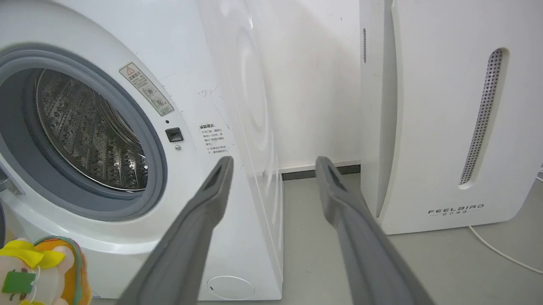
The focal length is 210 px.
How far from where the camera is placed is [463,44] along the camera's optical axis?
1.164 feet

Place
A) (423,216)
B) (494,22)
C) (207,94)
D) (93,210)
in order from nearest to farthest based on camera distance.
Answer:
(207,94)
(494,22)
(93,210)
(423,216)

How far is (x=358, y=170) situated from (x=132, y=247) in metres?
0.82

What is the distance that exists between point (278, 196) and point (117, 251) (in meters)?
0.46

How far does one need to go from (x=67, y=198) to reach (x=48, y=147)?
0.429ft

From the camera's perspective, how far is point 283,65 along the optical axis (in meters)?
0.73

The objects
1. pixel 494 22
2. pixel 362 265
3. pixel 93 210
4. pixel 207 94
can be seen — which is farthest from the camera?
pixel 93 210

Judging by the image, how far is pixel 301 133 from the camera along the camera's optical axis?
850 millimetres

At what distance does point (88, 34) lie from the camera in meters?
0.26

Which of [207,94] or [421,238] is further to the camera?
[421,238]

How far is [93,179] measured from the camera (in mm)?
503

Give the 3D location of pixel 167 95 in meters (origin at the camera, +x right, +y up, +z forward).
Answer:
(-0.146, 0.079, 0.295)

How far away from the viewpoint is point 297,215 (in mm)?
773

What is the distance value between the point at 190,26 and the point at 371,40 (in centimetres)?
39.8

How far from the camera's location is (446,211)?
544 millimetres

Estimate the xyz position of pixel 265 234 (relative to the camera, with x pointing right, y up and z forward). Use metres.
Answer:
(-0.010, -0.166, 0.415)

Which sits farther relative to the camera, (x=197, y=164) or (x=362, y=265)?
(x=197, y=164)

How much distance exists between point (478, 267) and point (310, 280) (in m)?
0.42

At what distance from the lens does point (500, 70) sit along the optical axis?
36.8 cm

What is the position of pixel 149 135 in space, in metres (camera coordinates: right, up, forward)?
(-0.191, 0.024, 0.327)

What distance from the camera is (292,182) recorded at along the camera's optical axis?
0.96m

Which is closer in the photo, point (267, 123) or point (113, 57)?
point (113, 57)

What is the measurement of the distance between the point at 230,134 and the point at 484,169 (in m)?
0.59
